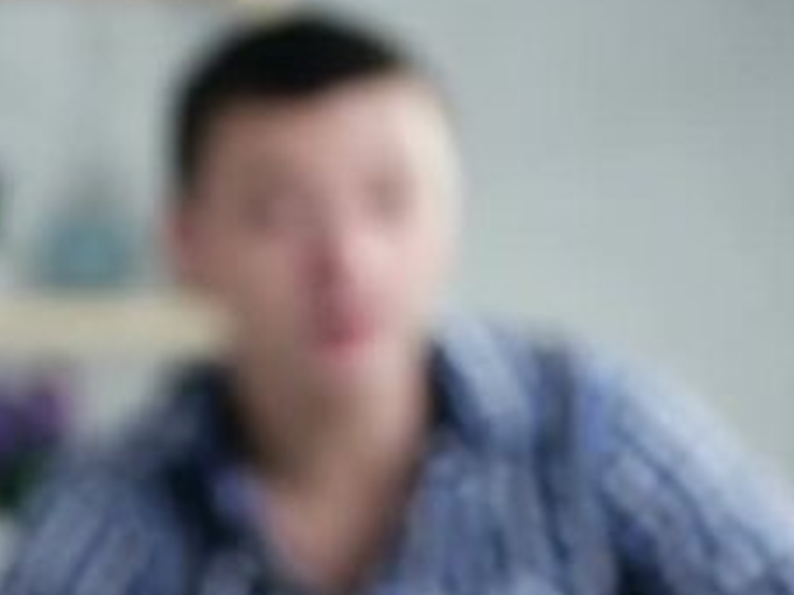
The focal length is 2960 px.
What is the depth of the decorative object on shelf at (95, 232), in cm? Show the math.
Edge pixels: (89, 174), (89, 290)
Physical span ≈ 9.3 cm
Apparent span = 290 − 174 = 116 px
Depth = focal length × physical span / apparent span = 2960 × 9.3 / 116 = 237.3 cm
